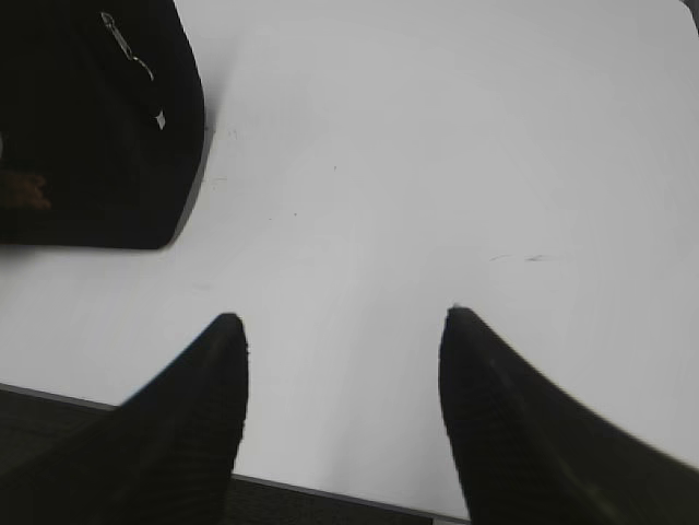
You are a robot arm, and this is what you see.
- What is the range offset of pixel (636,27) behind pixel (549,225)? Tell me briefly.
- The front-to-back separation from pixel (549,225) back to pixel (636,27) is 14.1 cm.
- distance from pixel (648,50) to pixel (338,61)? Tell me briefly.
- Measured point to point, pixel (648,50) and pixel (338,61) are 30.7 cm apart.
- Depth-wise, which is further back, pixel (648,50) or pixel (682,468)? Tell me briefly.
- Of pixel (648,50) and pixel (682,468), the more distant from the viewpoint is pixel (648,50).
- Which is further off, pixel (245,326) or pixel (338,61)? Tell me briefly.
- Between pixel (245,326) and pixel (338,61), the more distant from the lens is pixel (338,61).
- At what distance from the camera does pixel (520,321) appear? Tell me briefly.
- The depth of pixel (520,321) is 36.6 cm.
